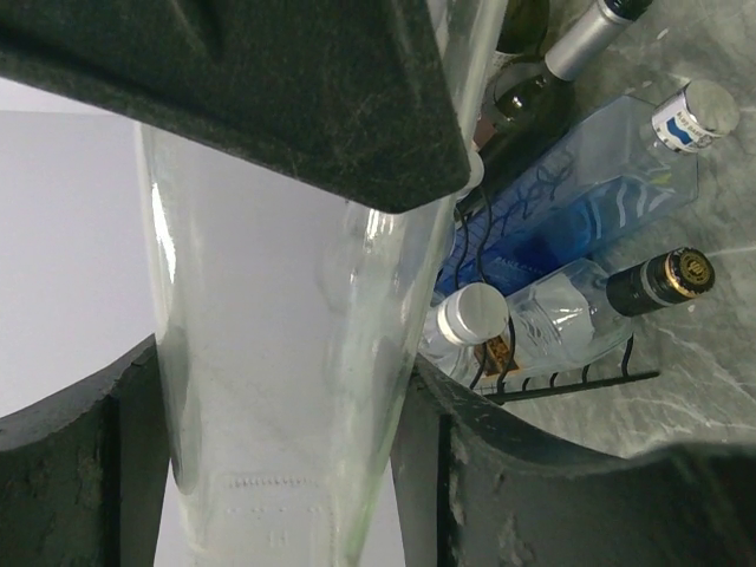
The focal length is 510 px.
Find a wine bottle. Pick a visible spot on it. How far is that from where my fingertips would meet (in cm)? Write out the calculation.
Where the fingertips would meet: pixel (288, 346), depth ≈ 14.9 cm
Wine bottle: pixel (577, 310), depth ≈ 34.4 cm
Ahead = object depth - fingertip depth = 34.4 - 14.9 = 19.5 cm
Right of the fingertips ≈ 18.8 cm
Down from the fingertips ≈ -0.2 cm
Distance = sqrt(ahead^2 + right^2 + down^2) = sqrt(19.5^2 + 18.8^2 + (-0.2)^2) = 27.1 cm
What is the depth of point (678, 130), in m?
0.268
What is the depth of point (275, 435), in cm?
11.2
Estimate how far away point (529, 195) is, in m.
0.375
